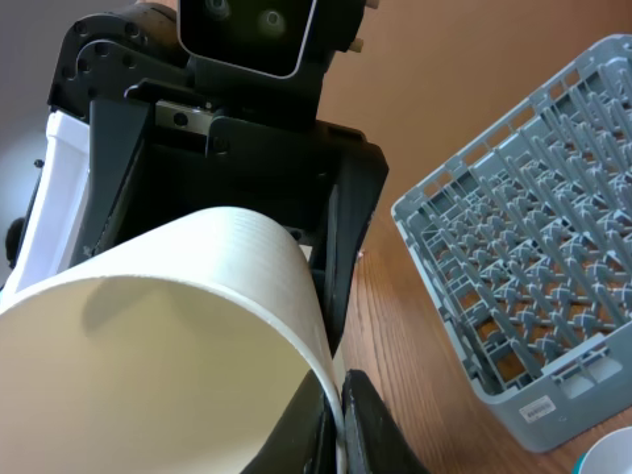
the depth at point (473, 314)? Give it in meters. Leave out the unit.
0.625
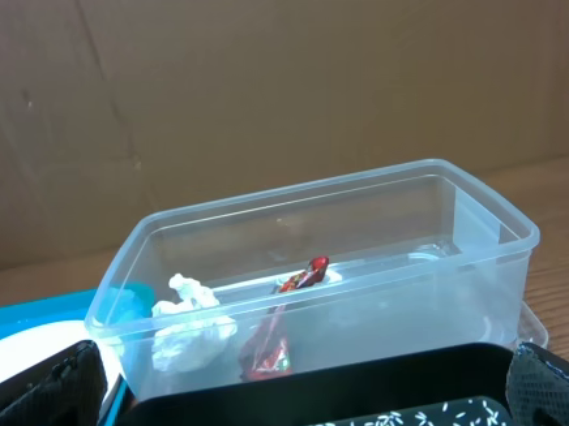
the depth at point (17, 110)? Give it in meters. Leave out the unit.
0.549
